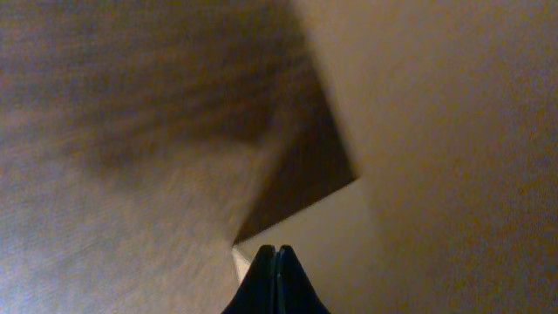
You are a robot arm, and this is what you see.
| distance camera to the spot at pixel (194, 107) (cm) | 10.8 |
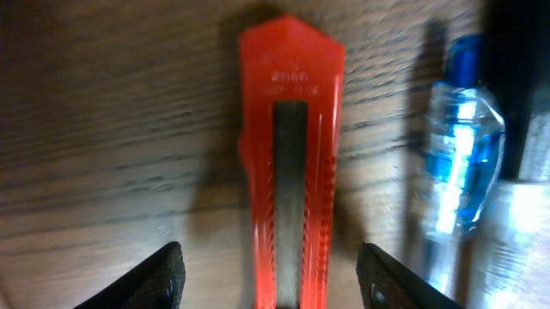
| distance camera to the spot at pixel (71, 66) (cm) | 7.8 |
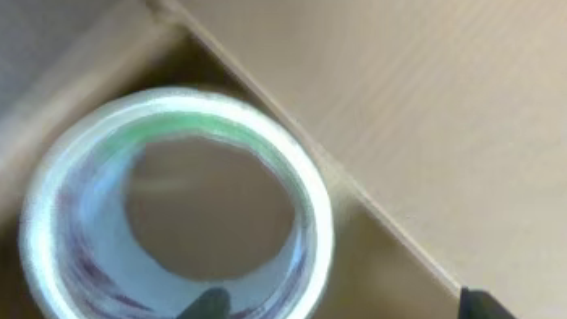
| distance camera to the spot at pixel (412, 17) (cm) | 22.5 |
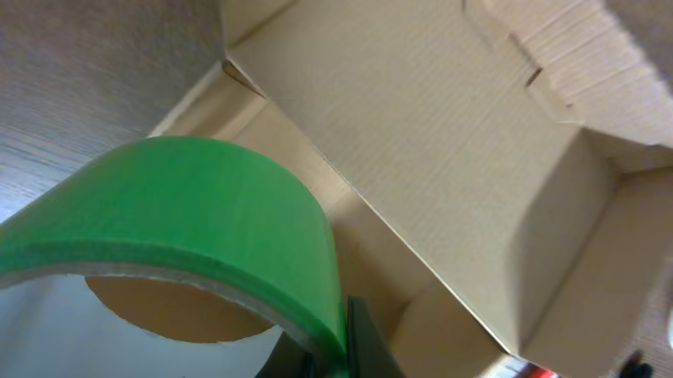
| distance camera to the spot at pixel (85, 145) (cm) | 24.8 |
